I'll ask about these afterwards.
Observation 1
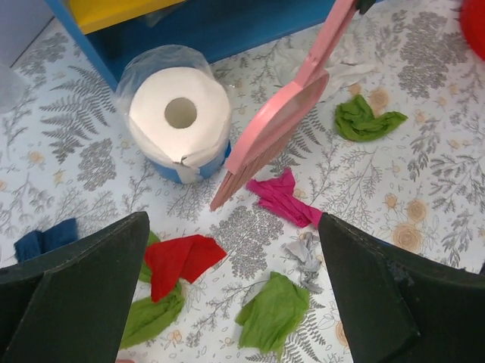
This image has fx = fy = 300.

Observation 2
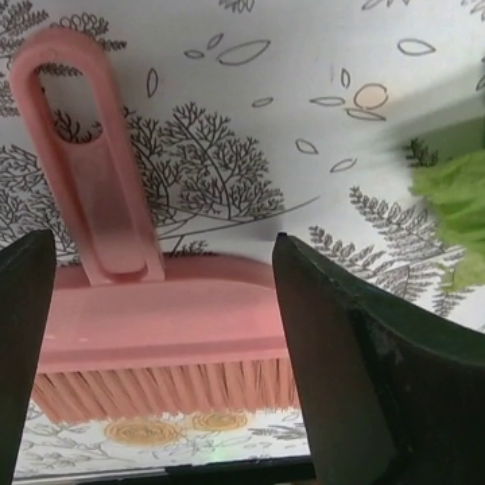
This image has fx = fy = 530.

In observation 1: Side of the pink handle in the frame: right.
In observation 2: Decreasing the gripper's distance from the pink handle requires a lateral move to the left.
